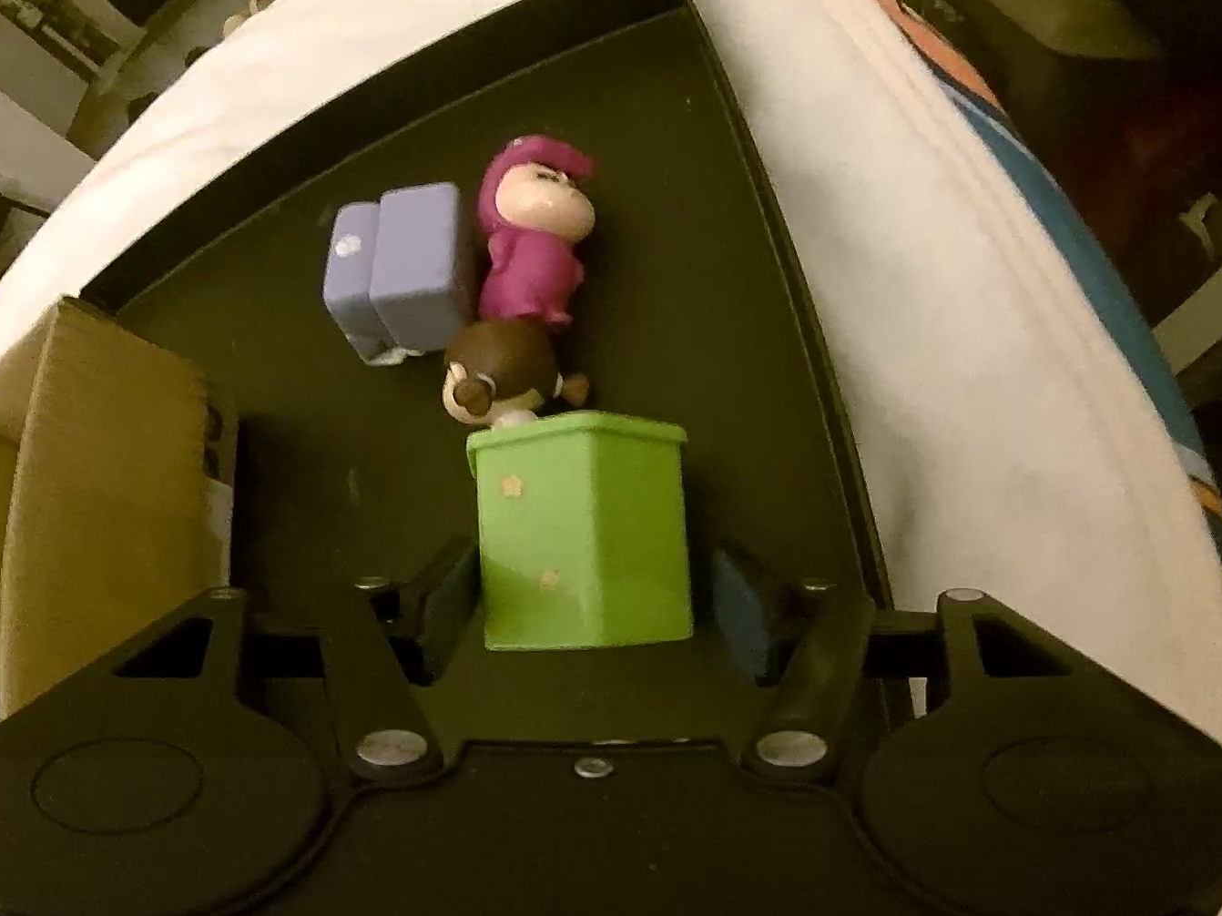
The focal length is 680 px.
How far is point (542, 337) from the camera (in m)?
0.190
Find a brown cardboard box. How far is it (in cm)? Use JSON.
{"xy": [91, 456], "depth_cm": 18.8}
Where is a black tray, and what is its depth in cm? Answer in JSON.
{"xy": [698, 333], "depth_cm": 19.5}
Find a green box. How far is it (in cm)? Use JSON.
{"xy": [582, 505], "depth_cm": 12.3}
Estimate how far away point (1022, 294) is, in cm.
14.4
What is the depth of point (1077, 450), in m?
0.125
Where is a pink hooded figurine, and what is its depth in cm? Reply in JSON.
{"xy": [536, 214], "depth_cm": 20.3}
